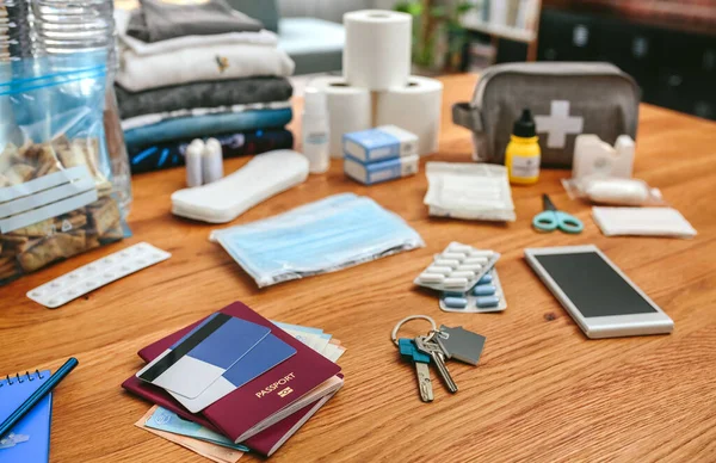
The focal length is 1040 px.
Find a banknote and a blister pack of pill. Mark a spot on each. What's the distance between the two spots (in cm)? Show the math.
Banknote: pixel (187, 428), depth ≈ 76.4 cm
Blister pack of pill: pixel (97, 275), depth ≈ 94.3 cm
Difference in the image plane ≈ 15.4 cm
Depth difference = 94.3 − 76.4 = 17.9 cm
Total distance = √(difference in the image plane² + depth difference²) = √(15.4² + 17.9²) = 23.6 cm
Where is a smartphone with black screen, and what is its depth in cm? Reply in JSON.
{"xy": [597, 292], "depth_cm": 91.7}
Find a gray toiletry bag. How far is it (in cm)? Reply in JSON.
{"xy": [550, 107], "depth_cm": 118.8}
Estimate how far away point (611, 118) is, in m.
1.195
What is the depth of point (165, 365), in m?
0.808
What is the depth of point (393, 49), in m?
1.228
